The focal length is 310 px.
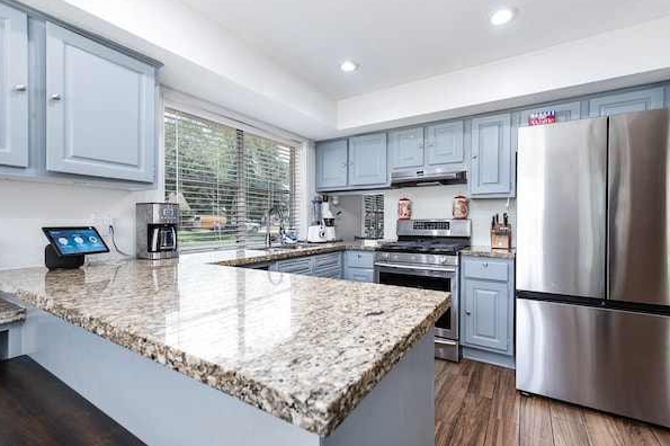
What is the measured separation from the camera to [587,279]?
183 centimetres

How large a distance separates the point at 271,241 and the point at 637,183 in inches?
113

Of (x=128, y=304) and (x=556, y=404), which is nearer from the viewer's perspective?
(x=128, y=304)

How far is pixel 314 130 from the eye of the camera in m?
3.34

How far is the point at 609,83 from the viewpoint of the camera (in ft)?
7.12

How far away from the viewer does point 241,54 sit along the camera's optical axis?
225 centimetres

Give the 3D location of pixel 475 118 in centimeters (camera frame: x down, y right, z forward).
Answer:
(-95, 128, 281)

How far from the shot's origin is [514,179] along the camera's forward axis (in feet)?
8.63

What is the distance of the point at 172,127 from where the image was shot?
8.05 feet

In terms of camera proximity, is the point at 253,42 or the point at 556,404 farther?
the point at 253,42

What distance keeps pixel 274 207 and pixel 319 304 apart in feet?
8.14

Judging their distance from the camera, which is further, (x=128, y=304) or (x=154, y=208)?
(x=154, y=208)

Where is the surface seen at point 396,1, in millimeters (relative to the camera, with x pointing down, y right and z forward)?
(-1306, 368, 1844)

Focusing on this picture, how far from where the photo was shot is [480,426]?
1.74m

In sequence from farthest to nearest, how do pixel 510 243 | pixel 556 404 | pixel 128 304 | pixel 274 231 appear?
pixel 274 231, pixel 510 243, pixel 556 404, pixel 128 304

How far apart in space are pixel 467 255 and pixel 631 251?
3.38 ft

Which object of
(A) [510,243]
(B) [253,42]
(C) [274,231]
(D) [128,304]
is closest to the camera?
(D) [128,304]

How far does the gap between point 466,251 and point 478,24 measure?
164 cm

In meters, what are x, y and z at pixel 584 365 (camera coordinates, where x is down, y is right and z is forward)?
(0.86, 1.51, 1.84)

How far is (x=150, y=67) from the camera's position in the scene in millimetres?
1891

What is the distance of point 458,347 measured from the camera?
2607 millimetres

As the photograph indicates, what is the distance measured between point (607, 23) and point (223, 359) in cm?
290

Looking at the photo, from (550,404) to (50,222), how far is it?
3157mm
